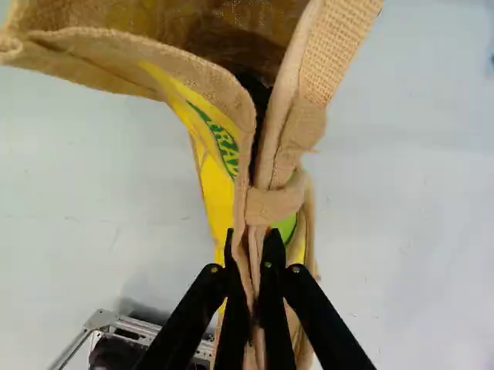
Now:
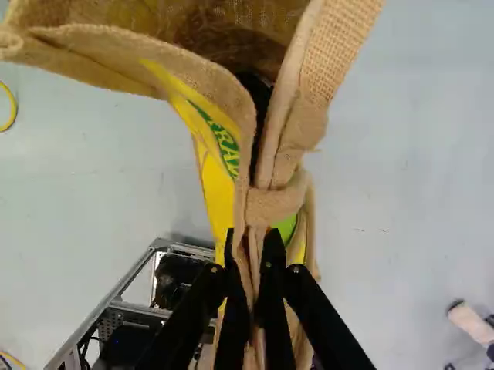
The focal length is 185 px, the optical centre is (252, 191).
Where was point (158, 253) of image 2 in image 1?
[96, 334]
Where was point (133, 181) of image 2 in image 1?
[79, 234]
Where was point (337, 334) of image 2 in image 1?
on the gripper
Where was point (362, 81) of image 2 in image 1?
[367, 155]
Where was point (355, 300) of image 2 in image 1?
out of view
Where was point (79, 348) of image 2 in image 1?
out of view
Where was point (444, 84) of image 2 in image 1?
[457, 168]
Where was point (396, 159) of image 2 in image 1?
[397, 242]
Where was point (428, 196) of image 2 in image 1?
[427, 283]
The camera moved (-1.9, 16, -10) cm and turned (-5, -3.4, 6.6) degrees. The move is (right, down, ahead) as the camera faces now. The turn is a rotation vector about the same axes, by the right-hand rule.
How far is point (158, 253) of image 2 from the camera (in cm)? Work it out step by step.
In image 1: (96, 334)
Lens distortion: too large to triangulate
Estimated depth ≈ 62.1 cm
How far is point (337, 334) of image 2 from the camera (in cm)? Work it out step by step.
In image 1: it moves with the camera, so can't triangulate
Estimated depth ≈ 8.6 cm
